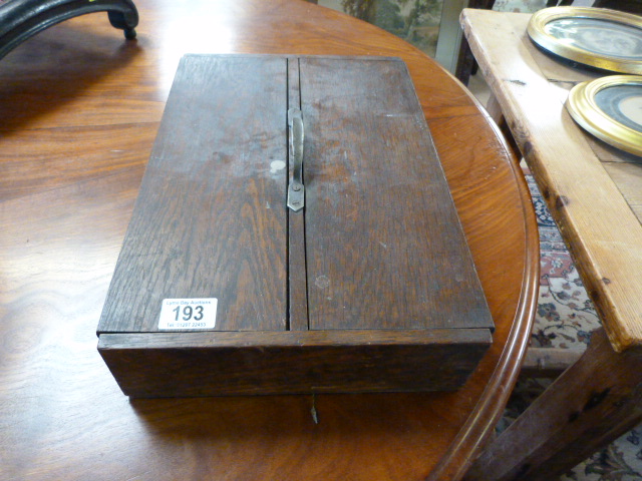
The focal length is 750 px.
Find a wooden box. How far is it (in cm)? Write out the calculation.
Pixel: (284, 260)
Edge pixels: (115, 272), (455, 211)
Size in pixels = √((455 − 115)² + (272 − 211)²) = 345 px
Physical size ≈ 33.0 cm
Distance from the camera = focal length × physical size ÷ size in pixels = 750 × 33.0 ÷ 345 = 71.7 cm
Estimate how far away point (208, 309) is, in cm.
65.9
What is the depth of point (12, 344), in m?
0.719
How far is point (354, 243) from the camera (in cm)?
72.2
